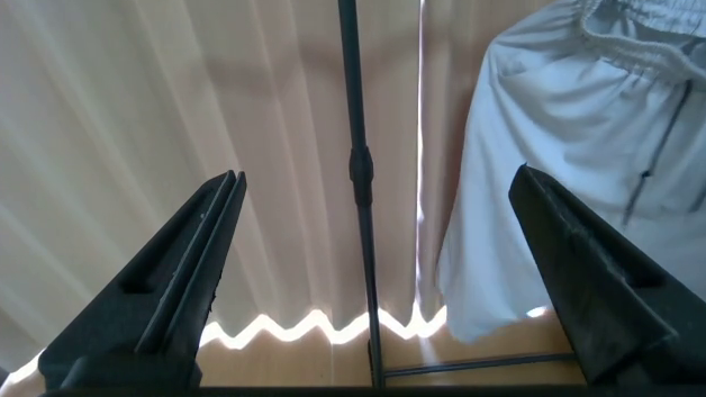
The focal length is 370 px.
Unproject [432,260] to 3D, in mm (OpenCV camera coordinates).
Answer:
(230, 179, 1066)

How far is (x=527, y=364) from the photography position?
1100 millimetres

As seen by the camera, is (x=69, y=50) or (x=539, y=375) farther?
(x=539, y=375)

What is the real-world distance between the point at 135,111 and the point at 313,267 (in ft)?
2.011

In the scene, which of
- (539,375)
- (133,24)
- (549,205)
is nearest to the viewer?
(549,205)

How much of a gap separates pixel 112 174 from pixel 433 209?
0.761 metres

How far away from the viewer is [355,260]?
1082 millimetres

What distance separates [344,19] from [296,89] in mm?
324

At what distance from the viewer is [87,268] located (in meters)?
1.019

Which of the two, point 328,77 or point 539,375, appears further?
point 539,375

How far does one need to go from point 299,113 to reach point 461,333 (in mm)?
647

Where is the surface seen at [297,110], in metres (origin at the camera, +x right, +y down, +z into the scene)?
(-0.113, -0.179, 0.753)

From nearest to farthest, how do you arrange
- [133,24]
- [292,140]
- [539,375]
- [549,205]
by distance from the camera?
[549,205] < [133,24] < [292,140] < [539,375]

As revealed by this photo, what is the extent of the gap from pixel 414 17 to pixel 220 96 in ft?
1.302

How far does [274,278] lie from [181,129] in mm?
515

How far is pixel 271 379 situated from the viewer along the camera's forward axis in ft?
3.803

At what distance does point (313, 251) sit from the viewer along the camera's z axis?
3.423ft

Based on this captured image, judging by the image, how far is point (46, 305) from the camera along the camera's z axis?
1.122 m

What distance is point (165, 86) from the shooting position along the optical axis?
72.2cm

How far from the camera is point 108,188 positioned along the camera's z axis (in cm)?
84.7

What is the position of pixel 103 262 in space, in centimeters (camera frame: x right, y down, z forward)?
(-68.6, 17.7, 100.6)

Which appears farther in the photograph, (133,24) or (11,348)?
(11,348)

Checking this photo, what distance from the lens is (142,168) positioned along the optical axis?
2.686 feet
